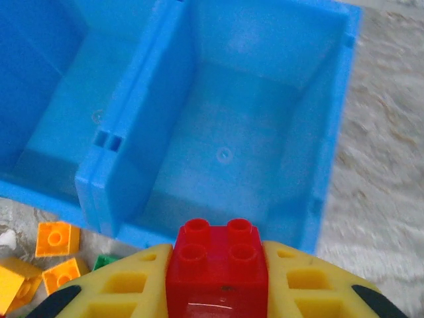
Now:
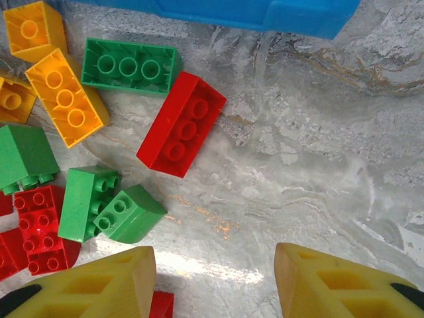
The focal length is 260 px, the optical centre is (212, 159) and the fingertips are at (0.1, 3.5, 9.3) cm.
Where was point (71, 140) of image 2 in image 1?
out of view
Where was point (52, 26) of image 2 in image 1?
[73, 240]
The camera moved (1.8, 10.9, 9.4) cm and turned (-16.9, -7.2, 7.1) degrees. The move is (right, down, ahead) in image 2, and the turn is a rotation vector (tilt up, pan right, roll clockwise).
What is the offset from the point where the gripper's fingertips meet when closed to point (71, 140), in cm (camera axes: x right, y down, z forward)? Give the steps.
In image 1: out of view, so can't triangulate
Depth by eye ≈ 18.3 cm
Right of the camera ≈ -10.1 cm
Down from the camera ≈ -1.4 cm
From the fingertips = (right, down, depth) - fingertips = (-10.1, -1.4, 18.3) - (0.1, 3.5, 9.3) = (-10.2, -4.9, 9.0) cm
Would closing now pinch that exact spot? no
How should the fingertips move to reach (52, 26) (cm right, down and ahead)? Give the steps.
In image 1: (73, 240)
Lens distortion: small
Corrected for the turn = (73, 240) rotated by (16.9, 7.2, -7.1) degrees = (124, 172)
Disparity in y = 172 - 26 = 146 px
Pixels from centre = 172 - 159 = 13 px
Depth = (focal length · move down - pixels from centre · move ahead) / disparity = (260 · 10.9 - 13 · 9.4) / 146 = (2834 - 122.2) / 146 = 2711.8 / 146 = 18.6 cm
Right of the camera ≈ -11.6 cm
Down from the camera ≈ -9.7 cm
From the fingertips = (right, down, depth) - fingertips = (-11.6, -9.7, 18.6) - (0.1, 3.5, 9.3) = (-11.7, -13.2, 9.3) cm
Would closing now pinch that exact spot? no
